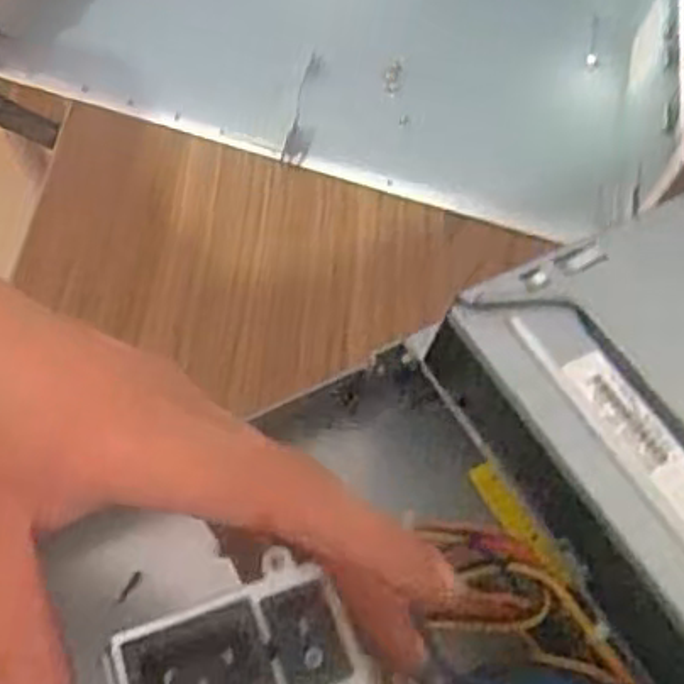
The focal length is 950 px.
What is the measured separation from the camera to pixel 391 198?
448 millimetres

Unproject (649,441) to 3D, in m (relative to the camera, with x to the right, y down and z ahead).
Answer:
(0.093, 0.029, 0.313)

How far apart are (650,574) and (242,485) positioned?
144mm

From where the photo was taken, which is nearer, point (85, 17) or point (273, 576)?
point (273, 576)

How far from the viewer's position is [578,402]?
0.316 m

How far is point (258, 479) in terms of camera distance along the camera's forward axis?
8.30 inches

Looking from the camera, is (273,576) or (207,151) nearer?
(273,576)

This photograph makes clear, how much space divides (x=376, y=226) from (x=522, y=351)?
5.57 inches

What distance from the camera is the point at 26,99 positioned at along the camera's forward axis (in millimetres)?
959

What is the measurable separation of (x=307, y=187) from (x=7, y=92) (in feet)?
2.118

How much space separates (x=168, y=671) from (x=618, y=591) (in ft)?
0.507

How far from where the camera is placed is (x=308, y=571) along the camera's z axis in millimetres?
223

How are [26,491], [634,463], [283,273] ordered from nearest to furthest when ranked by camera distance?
1. [26,491]
2. [634,463]
3. [283,273]

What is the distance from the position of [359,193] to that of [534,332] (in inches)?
5.84

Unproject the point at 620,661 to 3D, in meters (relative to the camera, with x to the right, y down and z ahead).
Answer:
(0.084, 0.096, 0.324)

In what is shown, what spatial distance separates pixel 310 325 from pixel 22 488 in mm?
226

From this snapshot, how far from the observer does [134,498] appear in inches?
8.33

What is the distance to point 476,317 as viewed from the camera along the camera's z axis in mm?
323

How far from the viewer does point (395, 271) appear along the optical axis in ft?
1.427

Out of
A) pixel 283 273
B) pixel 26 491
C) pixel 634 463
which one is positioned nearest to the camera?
pixel 26 491

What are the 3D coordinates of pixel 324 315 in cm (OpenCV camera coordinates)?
(-0.9, -1.3, 42.5)

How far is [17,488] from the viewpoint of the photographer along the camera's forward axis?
0.683 feet
